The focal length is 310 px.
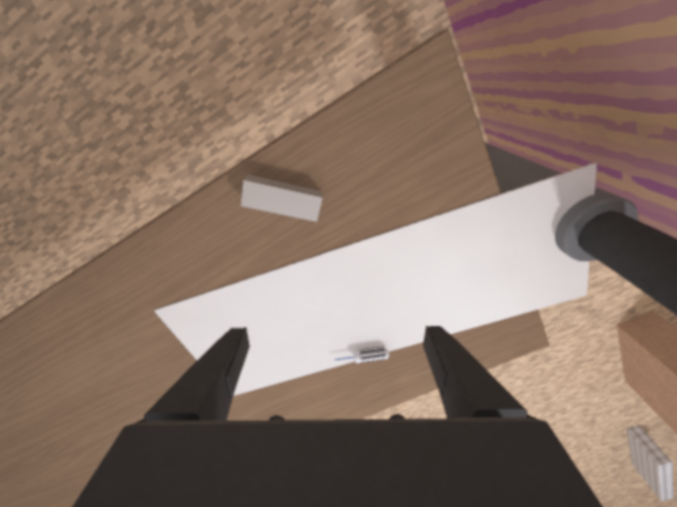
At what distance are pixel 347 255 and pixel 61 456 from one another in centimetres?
70.8

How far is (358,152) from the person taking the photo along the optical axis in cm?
34.2

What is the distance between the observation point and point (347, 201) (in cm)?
37.0

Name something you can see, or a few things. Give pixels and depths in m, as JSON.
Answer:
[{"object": "block", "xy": [281, 198], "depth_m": 0.341}, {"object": "screwdriver", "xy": [368, 354], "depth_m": 0.480}]

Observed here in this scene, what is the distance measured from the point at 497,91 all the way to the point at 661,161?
43.1cm

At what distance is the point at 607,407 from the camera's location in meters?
1.741

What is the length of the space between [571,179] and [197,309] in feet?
1.687

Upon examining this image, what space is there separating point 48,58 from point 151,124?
10.62 inches

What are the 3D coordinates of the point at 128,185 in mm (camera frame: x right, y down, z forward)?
(-673, -218, 983)

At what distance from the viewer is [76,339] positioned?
17.99 inches

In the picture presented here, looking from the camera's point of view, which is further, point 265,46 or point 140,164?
point 140,164

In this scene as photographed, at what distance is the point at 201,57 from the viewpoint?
0.823 m

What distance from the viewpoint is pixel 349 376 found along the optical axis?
529 mm

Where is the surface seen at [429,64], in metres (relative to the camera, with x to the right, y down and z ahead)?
(0.090, -0.187, 0.303)

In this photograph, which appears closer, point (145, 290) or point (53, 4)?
point (145, 290)

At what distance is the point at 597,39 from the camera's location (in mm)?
433

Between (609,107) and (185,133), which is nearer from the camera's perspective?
(609,107)

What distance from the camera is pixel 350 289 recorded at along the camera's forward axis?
433mm
